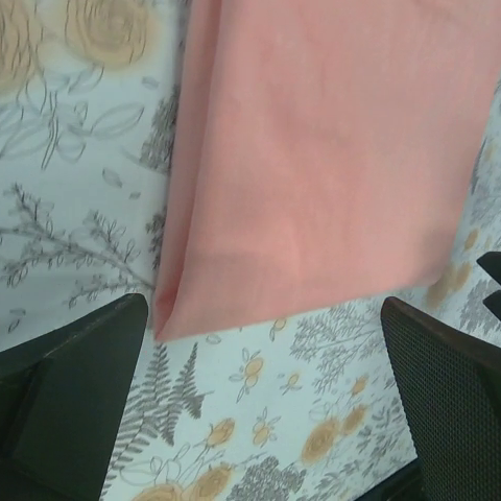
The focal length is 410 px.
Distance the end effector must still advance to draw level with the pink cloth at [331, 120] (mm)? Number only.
81
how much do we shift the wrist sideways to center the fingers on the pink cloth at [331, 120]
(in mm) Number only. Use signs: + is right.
31
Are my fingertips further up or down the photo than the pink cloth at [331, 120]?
down
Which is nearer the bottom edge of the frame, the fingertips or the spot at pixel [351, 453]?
the spot at pixel [351, 453]
